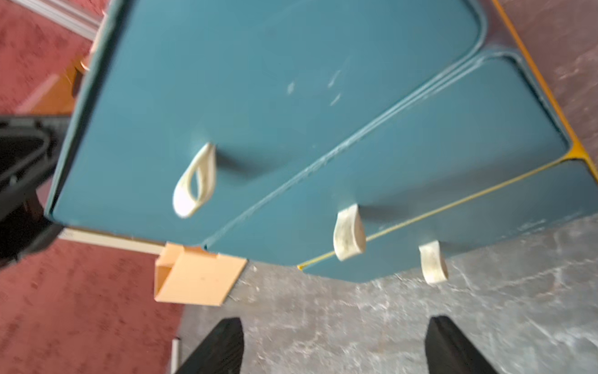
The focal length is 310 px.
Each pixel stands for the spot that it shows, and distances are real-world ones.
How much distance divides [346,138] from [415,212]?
0.07m

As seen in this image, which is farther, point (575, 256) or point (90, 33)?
point (90, 33)

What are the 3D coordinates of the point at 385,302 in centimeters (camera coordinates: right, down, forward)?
(7.3, 8.8, 25.4)

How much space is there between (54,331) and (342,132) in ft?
2.16

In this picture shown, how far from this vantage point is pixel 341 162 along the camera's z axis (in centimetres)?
11.8

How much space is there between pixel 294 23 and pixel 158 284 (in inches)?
18.29

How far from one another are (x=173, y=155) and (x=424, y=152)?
3.67 inches

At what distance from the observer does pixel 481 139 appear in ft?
0.34

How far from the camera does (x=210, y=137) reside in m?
0.11

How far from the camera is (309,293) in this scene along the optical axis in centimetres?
33.4

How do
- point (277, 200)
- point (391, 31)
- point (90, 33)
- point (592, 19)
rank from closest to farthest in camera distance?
1. point (391, 31)
2. point (277, 200)
3. point (592, 19)
4. point (90, 33)

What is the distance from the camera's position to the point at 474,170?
12.0cm

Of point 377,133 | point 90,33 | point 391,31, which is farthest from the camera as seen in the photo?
point 90,33

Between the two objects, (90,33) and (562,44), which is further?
(90,33)

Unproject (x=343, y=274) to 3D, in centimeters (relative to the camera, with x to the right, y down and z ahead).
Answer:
(3.7, 6.5, 24.9)

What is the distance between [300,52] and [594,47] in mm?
221

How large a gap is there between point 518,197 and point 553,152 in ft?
0.12

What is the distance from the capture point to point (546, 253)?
0.17 metres

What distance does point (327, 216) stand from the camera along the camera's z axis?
0.519ft

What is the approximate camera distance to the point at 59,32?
0.61 metres

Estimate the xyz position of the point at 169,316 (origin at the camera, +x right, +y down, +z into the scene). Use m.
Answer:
(-0.253, 0.237, 0.658)

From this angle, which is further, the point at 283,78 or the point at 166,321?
the point at 166,321

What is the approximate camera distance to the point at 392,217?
16.0 centimetres
